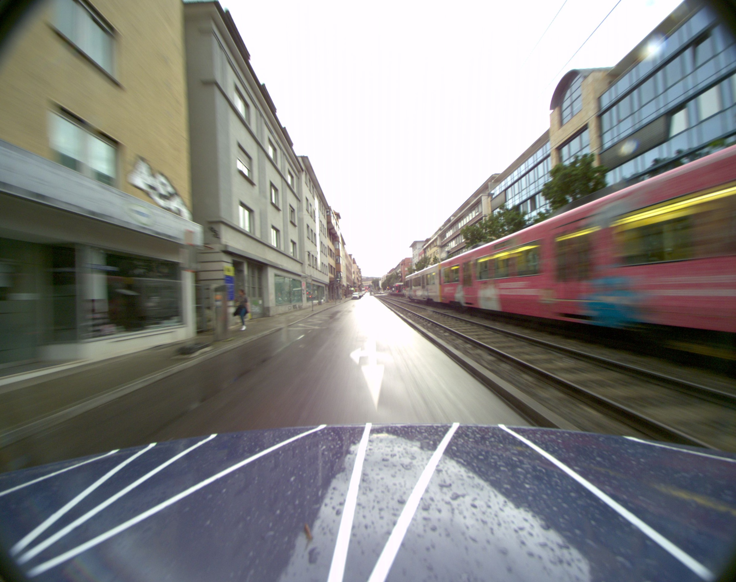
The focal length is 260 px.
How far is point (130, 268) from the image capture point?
6985 millimetres

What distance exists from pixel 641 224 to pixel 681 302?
159cm

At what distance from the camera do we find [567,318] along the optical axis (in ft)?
22.9

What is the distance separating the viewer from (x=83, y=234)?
5695 mm

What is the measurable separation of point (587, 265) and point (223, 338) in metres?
10.4

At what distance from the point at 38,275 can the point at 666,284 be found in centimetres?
1238

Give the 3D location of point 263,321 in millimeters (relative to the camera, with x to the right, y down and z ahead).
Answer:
(-5778, 1505, 14150)

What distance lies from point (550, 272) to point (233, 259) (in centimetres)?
1274

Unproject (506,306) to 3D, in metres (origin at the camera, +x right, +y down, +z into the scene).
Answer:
(5.33, 0.47, 10.04)

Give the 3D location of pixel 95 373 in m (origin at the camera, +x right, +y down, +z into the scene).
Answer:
(-5.72, 1.66, 5.40)

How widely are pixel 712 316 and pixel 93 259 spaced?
11883mm

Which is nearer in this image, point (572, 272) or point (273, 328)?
point (572, 272)

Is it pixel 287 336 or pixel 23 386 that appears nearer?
pixel 23 386

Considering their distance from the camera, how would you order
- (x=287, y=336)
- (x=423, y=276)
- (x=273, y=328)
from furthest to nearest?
(x=423, y=276) > (x=273, y=328) > (x=287, y=336)

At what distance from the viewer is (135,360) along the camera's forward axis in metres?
6.45

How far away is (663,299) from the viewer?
465cm

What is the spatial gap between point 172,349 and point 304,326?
6.07m

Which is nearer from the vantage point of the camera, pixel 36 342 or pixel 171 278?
pixel 36 342

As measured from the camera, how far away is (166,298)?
8.34 m

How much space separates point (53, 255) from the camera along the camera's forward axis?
6032 millimetres

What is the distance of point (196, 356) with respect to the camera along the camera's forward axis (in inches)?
242

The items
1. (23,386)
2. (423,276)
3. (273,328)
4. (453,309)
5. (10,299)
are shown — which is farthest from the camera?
(423,276)

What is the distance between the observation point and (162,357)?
6.64 metres
